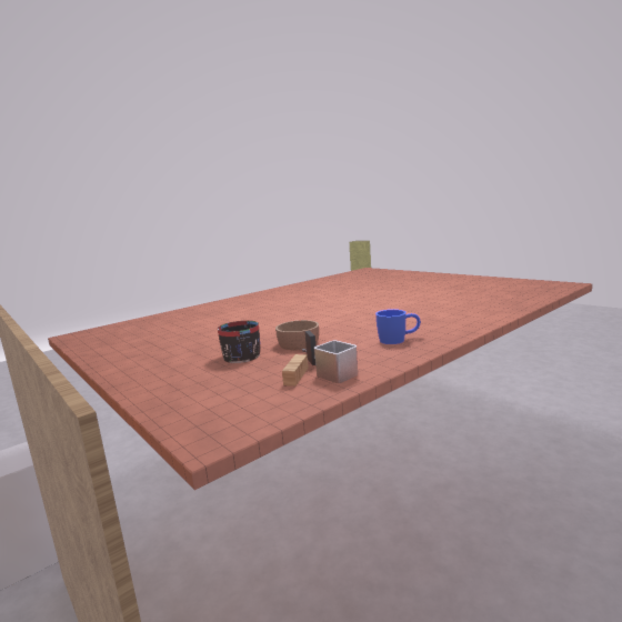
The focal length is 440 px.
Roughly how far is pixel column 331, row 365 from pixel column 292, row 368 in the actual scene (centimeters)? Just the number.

8.1

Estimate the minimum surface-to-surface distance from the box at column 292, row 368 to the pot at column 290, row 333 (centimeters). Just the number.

12.3

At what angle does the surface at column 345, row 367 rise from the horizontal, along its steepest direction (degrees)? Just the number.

90

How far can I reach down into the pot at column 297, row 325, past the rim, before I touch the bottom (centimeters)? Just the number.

4.5

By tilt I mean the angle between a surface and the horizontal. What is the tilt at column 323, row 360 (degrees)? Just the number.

90

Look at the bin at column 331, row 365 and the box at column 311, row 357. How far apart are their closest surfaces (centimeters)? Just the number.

4.3

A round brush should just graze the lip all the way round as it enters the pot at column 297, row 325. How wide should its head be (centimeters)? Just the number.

10.6

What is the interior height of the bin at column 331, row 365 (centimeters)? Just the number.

6.1

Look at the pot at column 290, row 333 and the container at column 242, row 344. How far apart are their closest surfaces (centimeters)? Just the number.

5.0

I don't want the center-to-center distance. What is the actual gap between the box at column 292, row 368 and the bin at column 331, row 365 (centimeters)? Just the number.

2.9

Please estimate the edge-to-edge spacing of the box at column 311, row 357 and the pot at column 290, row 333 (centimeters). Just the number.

7.1

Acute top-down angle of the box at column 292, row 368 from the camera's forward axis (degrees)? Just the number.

15

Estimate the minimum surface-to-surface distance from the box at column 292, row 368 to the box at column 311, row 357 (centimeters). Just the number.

1.8

